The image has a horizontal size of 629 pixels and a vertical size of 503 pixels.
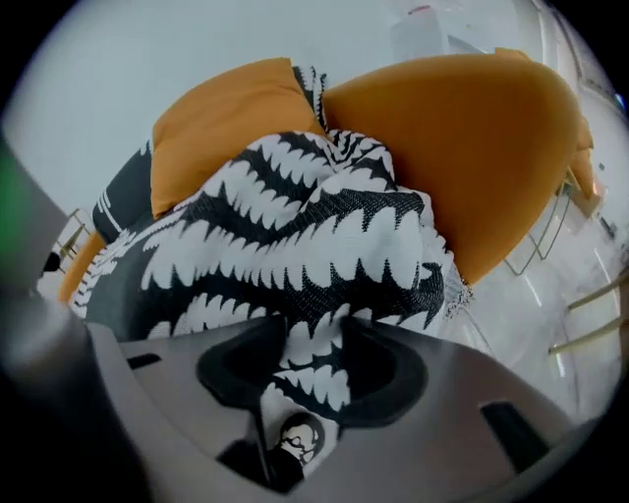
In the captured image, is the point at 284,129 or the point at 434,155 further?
the point at 284,129

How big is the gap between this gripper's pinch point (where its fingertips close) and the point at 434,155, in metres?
0.20

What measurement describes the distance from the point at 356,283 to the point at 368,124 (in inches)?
10.63

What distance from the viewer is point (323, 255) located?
0.309 feet

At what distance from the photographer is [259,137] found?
0.26 m

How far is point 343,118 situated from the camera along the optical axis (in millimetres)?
272

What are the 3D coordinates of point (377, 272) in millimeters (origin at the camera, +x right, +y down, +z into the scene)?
(36, 15, 80)

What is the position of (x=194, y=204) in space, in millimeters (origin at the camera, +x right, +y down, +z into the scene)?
(-107, -37, 108)

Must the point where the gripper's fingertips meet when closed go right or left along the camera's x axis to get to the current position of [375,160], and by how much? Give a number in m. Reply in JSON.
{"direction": "right", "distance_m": 0.066}

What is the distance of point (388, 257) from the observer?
0.08 m

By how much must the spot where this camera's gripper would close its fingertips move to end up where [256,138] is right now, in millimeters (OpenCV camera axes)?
(-116, -279, 151)

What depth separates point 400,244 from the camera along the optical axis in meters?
0.08

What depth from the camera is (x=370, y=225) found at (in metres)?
0.09

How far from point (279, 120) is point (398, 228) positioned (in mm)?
342

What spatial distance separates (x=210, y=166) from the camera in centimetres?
26.2

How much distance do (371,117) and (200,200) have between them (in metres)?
0.27

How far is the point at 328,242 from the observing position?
0.312 feet

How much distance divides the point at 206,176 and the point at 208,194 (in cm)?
24.9

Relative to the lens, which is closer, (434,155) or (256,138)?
(434,155)

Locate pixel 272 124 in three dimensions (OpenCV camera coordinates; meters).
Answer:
(-0.090, -0.262, 0.258)

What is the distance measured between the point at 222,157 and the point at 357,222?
329 mm

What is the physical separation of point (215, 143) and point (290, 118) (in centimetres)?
17.3

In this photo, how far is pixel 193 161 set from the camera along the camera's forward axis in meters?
0.25
